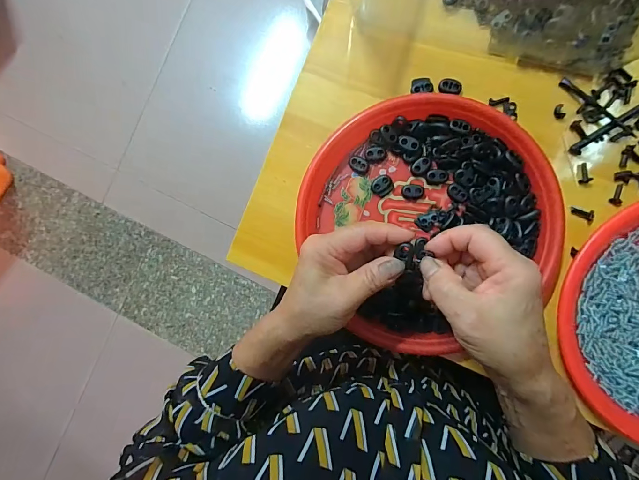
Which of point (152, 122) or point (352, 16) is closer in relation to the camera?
point (352, 16)

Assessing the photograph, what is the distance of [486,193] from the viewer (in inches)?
13.10

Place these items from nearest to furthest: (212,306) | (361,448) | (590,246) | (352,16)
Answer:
(361,448)
(590,246)
(352,16)
(212,306)

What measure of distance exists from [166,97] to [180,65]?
9.0cm

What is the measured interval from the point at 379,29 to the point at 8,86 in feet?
3.91

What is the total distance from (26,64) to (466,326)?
4.428 ft

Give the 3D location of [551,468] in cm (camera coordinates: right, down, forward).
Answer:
(17.7, 17.4, 26.7)

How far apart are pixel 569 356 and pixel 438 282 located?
183 mm

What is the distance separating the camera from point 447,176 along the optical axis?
34.2 cm

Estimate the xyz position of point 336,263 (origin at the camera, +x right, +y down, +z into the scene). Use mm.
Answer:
(13, 18, 266)

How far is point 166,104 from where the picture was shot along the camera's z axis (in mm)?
923

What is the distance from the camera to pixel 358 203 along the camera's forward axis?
35.9cm

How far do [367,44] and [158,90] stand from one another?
2.512 feet

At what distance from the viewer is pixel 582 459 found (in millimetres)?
254

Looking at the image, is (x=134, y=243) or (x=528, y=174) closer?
(x=528, y=174)

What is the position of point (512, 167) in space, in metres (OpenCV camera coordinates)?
(0.177, -0.067, 0.321)

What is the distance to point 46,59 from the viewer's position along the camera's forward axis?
1.01 m

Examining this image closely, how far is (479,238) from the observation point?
0.787 feet

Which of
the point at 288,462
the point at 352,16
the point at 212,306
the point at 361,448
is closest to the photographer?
the point at 288,462

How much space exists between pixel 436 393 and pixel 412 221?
0.18 m

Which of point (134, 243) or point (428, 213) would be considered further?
point (134, 243)

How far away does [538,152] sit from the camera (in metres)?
0.32

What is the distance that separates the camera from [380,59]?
357 millimetres
